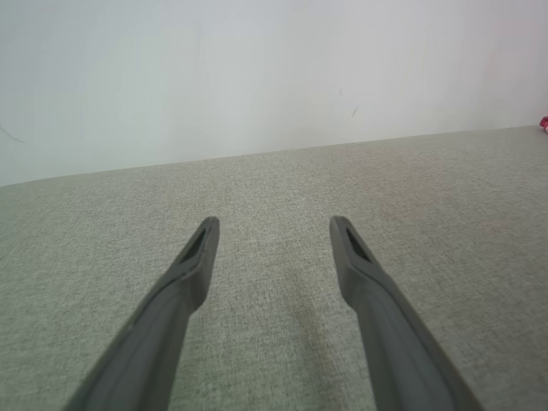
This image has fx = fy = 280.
<question>Check whether the point at (383, 370) lies at a greater depth than the white wall located at (248, 74). (yes/no)</question>
<answer>no</answer>
<question>From this vantage point, how far off is the point at (107, 184)?</question>
<answer>26.1 cm</answer>
<question>Which is at less depth: the point at (49, 236) or the point at (369, 75)?</question>
<answer>the point at (49, 236)</answer>
<question>The point at (88, 106) is how far from the camera?</question>
<answer>38.7 cm</answer>
